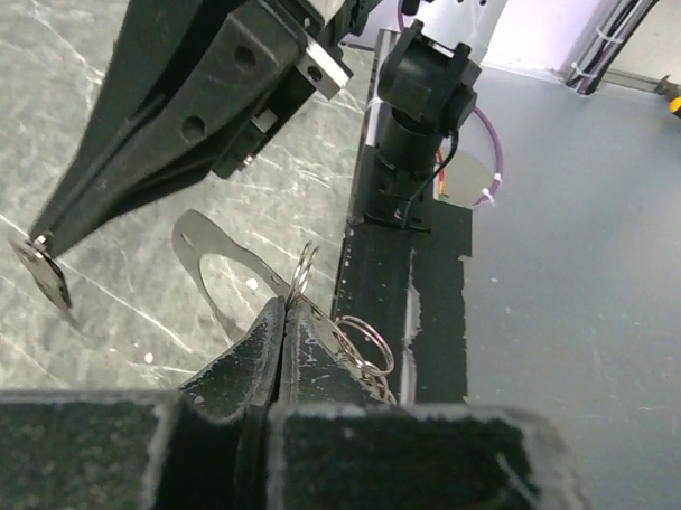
[request] What distance separates the spot at (x=259, y=196) from the camera? Reply in plain English.
[reply] Approximately 19 inches.
[request] What distance separates the spot at (x=362, y=334) from the camera? Reply in plain English.
[reply] Approximately 16 inches.
[request] What distance separates the spot at (x=21, y=27) from the camera? Reply in plain English.
[reply] Approximately 23 inches.
[request] What distance separates the spot at (x=586, y=333) from the camera? Reply in plain English.
[reply] Approximately 18 inches.
